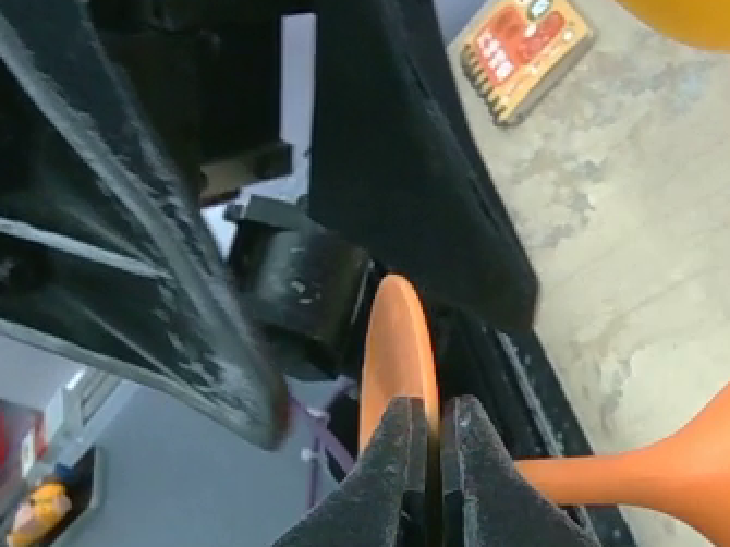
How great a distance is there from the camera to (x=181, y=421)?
813mm

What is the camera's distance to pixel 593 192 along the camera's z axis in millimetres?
534

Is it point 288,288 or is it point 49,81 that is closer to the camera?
point 49,81

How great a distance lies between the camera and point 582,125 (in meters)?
0.565

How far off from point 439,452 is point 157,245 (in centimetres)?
7.1

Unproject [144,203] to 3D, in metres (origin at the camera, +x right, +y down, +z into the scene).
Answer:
(-0.037, -0.012, 0.163)

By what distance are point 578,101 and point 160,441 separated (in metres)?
0.469

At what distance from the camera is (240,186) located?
25.3cm

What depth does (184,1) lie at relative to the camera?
20.5cm

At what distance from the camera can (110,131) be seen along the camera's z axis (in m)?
0.163

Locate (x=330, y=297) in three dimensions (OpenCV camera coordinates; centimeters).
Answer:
(-1.7, 1.3, 49.0)

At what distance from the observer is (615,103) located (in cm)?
54.9

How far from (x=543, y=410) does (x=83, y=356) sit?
352mm

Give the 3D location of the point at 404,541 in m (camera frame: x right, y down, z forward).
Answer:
(0.004, 0.025, 0.088)

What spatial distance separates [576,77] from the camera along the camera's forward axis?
58.8 cm

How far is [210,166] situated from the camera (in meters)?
0.239

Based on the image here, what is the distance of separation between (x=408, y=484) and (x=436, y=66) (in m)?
0.128

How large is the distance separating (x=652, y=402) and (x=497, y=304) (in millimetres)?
271

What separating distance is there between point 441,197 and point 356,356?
0.323 m
